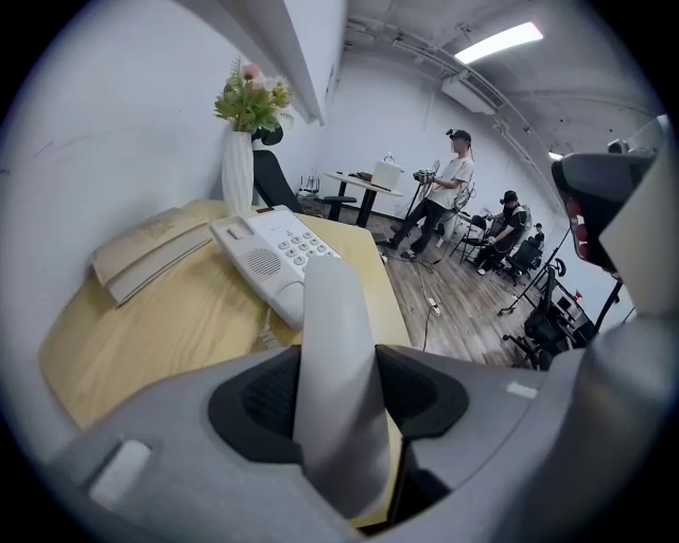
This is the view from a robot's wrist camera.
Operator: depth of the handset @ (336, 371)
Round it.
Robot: 8 cm
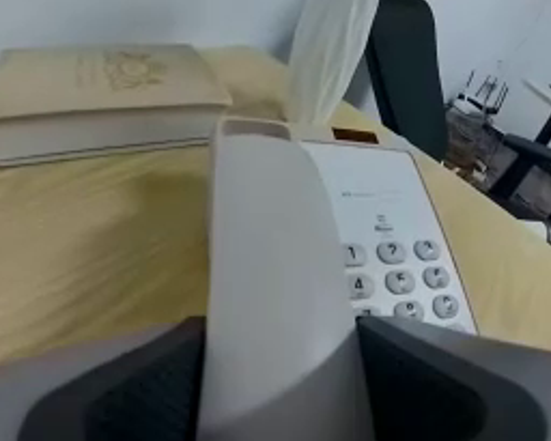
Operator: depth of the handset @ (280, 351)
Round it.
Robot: 9 cm
